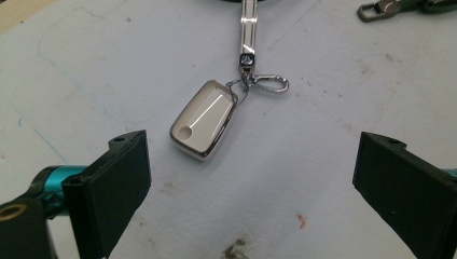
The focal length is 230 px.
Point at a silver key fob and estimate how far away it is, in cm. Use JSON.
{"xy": [202, 122], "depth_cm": 20.1}
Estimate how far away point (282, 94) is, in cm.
22.3
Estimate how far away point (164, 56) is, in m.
0.244
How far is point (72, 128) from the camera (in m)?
0.214
